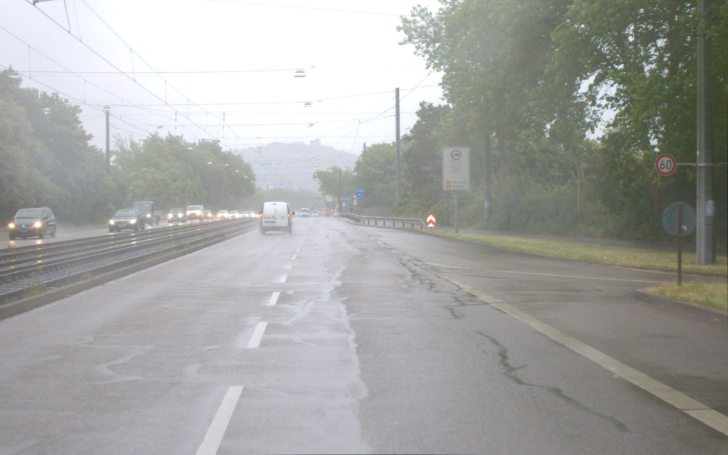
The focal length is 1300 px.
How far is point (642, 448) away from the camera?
8182 mm

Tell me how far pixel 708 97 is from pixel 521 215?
36.8m

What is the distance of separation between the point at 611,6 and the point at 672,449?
121 ft

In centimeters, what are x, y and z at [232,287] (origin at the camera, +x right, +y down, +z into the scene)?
(-231, 116, 2336)

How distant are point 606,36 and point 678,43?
22.4 feet

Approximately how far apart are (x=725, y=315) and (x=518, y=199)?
60246 mm

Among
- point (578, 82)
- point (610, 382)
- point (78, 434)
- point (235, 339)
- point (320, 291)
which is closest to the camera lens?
point (78, 434)

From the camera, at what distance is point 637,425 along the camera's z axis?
9050mm

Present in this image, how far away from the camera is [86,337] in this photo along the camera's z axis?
14557mm

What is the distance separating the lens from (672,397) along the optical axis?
10.3 m

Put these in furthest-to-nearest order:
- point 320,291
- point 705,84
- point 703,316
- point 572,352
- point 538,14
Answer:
point 538,14 > point 705,84 > point 320,291 > point 703,316 > point 572,352

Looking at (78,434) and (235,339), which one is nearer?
(78,434)

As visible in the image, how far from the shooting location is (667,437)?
8558mm

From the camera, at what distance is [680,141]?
42.4 m

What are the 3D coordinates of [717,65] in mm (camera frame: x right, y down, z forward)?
(9809, -4301, 35779)

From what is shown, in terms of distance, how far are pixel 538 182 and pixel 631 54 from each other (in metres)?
26.8

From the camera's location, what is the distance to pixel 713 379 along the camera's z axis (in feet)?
37.7

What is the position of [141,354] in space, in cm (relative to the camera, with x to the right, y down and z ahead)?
(-220, 131, 1304)

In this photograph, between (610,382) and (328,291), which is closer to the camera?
(610,382)

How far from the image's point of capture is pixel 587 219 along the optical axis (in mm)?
66111

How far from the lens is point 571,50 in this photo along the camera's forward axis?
165ft

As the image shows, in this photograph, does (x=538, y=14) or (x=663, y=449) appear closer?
(x=663, y=449)

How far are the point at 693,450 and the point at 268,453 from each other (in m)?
2.65
